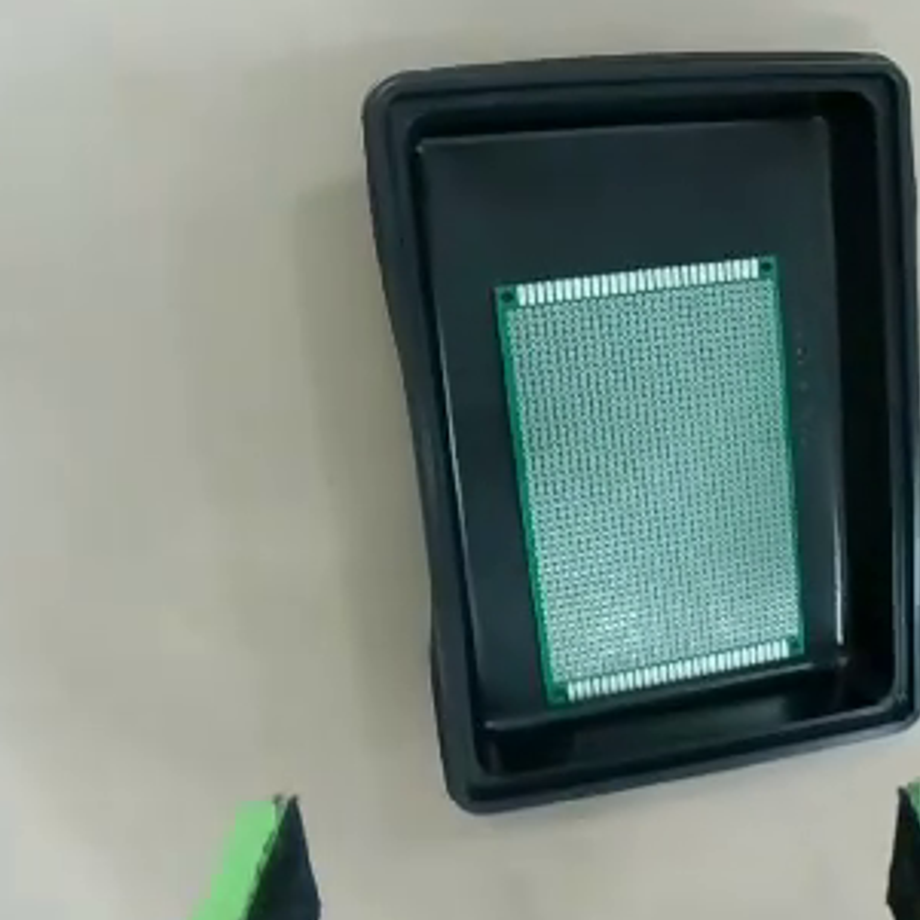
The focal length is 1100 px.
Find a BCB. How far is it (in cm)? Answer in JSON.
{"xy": [649, 475], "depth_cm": 30.6}
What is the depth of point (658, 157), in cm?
28.8
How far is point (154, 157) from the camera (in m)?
0.258
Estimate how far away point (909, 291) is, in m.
0.283
